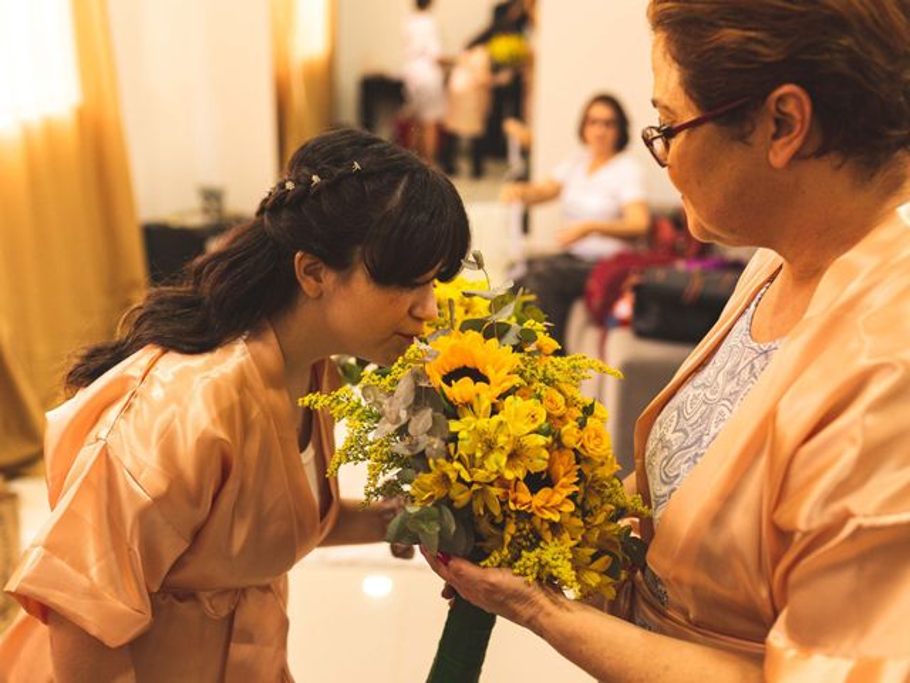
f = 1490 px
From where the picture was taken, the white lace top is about 1.8 m away.
